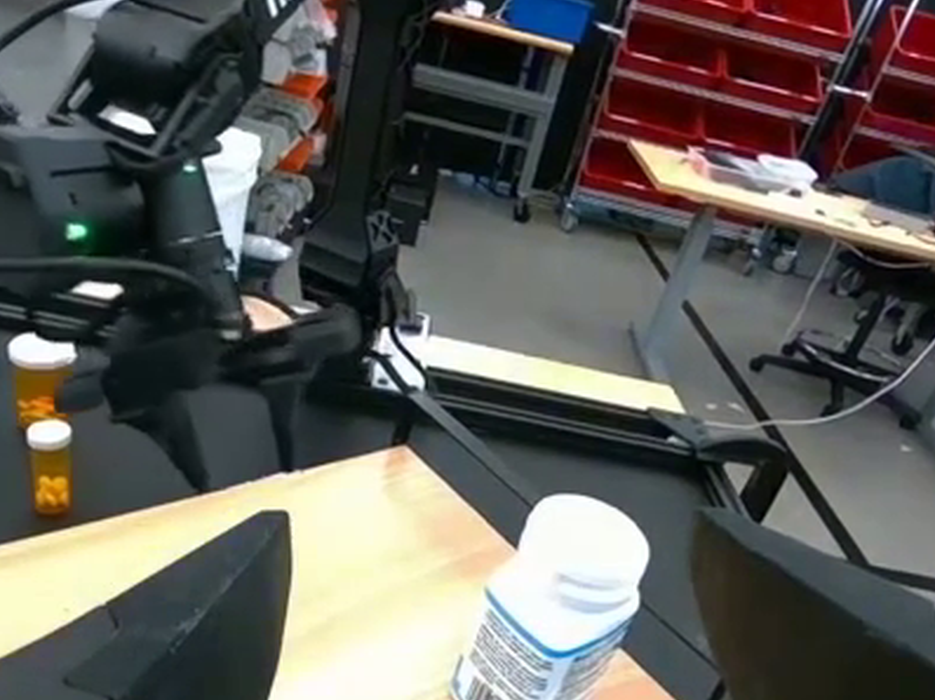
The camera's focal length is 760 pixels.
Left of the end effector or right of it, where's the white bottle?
right

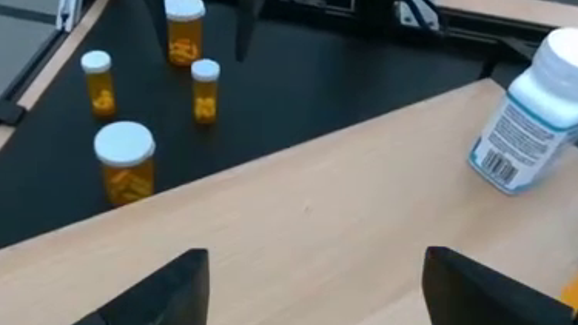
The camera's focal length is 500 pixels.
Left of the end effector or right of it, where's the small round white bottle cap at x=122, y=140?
left

